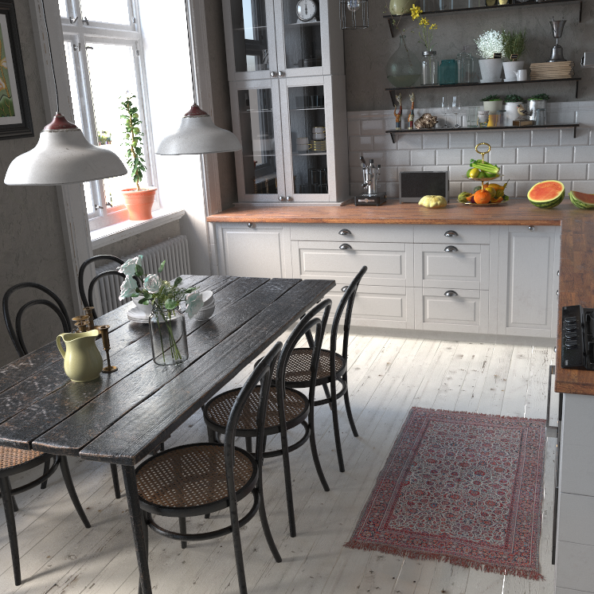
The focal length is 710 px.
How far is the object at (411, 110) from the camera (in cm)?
513.6
